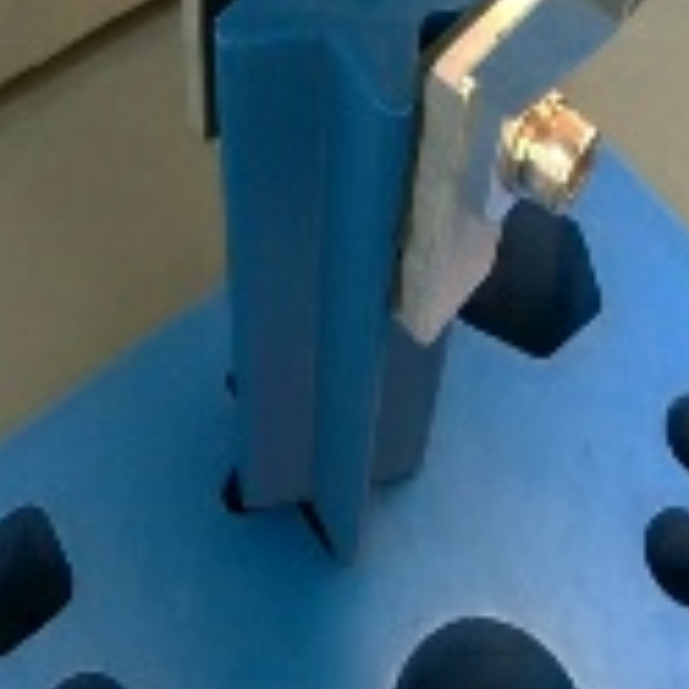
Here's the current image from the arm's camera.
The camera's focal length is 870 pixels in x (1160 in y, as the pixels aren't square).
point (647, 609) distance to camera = 19.4 cm
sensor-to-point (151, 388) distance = 20.7 cm
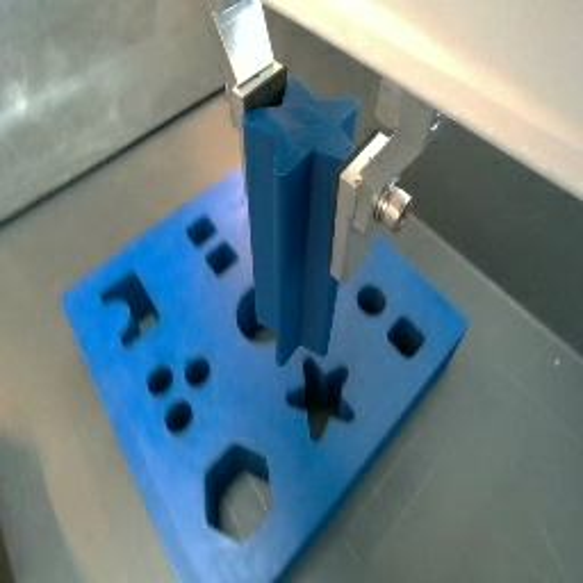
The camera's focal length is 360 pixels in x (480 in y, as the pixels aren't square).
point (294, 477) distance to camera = 21.4 cm
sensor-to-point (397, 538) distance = 24.1 cm
